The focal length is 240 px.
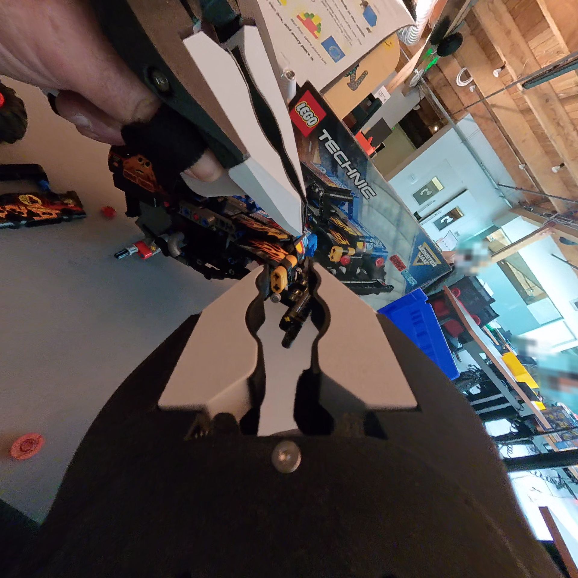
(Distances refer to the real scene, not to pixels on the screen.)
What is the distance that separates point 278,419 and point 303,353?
0.314 ft

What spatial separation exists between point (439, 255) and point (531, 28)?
223.16 inches

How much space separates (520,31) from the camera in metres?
3.518

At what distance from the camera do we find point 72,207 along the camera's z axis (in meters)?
0.193

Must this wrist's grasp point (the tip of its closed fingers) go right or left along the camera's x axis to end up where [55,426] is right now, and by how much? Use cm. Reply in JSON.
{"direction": "left", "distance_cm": 12.7}

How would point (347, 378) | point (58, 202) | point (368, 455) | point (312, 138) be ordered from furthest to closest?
point (312, 138) → point (58, 202) → point (347, 378) → point (368, 455)

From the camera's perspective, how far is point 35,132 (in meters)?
0.215

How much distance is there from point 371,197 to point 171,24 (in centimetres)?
22.9

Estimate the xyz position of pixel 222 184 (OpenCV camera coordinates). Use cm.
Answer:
(-3.4, -5.4, 12.6)

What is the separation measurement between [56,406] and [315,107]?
12.25 inches

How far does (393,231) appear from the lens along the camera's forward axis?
0.908ft

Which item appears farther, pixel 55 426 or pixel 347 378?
pixel 55 426

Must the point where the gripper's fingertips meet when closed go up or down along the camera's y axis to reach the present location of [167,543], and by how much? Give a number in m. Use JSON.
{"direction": "down", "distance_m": 0.056}

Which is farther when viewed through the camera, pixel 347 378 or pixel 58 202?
pixel 58 202

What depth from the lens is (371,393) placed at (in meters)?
0.066

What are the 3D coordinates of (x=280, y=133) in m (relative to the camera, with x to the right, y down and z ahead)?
(-0.004, -0.081, 0.126)

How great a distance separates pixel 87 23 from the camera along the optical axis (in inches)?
3.11

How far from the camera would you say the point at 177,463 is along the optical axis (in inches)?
1.90

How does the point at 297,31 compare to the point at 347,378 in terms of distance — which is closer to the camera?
the point at 347,378

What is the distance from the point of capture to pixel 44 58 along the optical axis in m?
0.084

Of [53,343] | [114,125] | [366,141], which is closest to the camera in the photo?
[114,125]

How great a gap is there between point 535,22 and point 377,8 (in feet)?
17.535

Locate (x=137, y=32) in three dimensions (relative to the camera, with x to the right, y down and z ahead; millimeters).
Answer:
(-44, -74, 70)

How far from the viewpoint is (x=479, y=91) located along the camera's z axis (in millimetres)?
4836

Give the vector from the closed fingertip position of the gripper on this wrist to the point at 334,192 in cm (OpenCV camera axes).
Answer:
(5.1, -9.4, 12.1)

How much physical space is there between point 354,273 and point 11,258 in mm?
306

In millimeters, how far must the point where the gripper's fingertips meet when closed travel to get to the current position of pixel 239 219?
44
